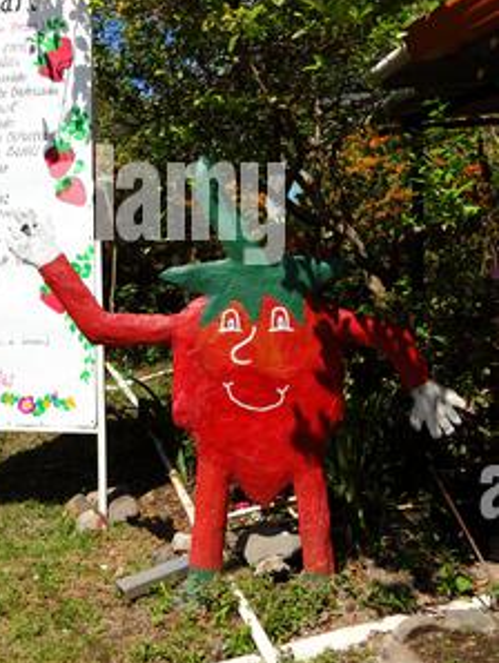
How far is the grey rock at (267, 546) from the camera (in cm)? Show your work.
Edge pixels: (241, 551), (299, 542)
Real size ≈ 28.2 cm
Size in the image = √((299 − 241)² + (551 − 542)²) = 59 px
Focal length ≈ 850 px
Distance = focal length × real size / size in the image = 850 × 28.2 / 59 = 406.3 cm
